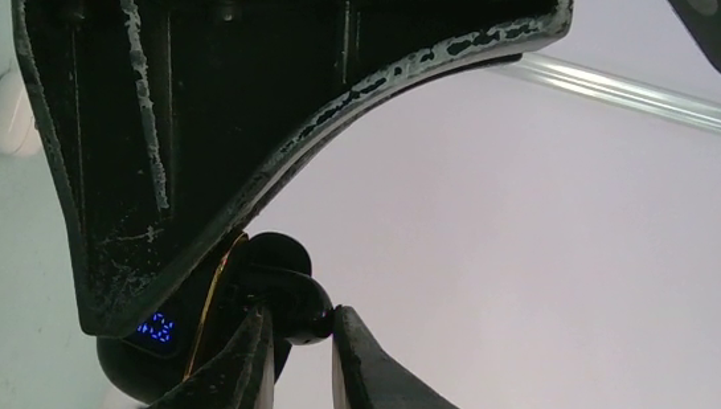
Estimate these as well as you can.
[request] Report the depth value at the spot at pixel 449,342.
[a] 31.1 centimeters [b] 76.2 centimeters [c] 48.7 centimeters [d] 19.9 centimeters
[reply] b
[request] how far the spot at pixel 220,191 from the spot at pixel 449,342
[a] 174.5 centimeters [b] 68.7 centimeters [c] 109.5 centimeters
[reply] b
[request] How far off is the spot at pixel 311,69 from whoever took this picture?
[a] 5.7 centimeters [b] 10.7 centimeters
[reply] b
